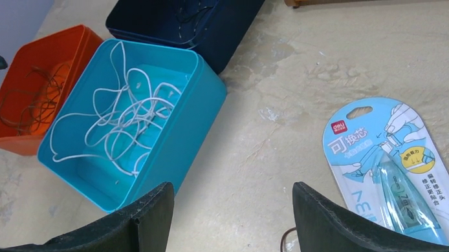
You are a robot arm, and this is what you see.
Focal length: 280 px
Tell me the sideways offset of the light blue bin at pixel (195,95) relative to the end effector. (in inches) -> 1.5 in to the left or so.
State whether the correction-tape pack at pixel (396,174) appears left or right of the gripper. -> Right!
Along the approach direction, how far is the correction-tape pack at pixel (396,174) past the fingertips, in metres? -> 0.038 m along the approach axis.
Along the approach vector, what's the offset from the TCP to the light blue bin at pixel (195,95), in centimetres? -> The light blue bin at pixel (195,95): 14.4 cm.
